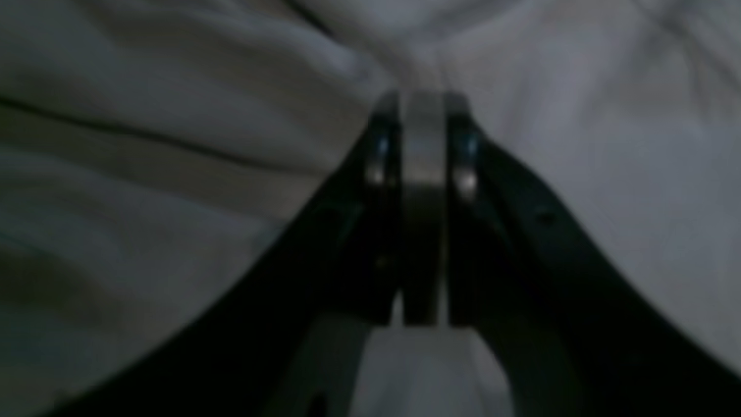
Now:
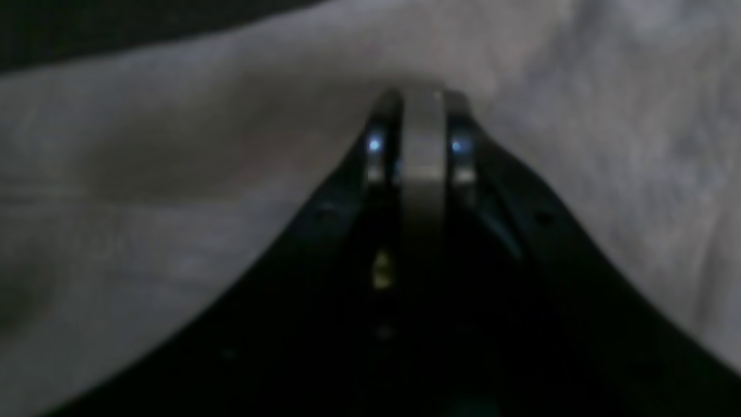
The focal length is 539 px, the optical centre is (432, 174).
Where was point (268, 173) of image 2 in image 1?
out of view
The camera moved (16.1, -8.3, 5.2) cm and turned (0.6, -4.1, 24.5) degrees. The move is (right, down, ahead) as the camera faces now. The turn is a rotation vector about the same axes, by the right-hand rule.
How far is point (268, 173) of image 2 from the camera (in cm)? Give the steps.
Match in image 1: out of view, so can't triangulate
Depth by eye ≈ 11.7 cm
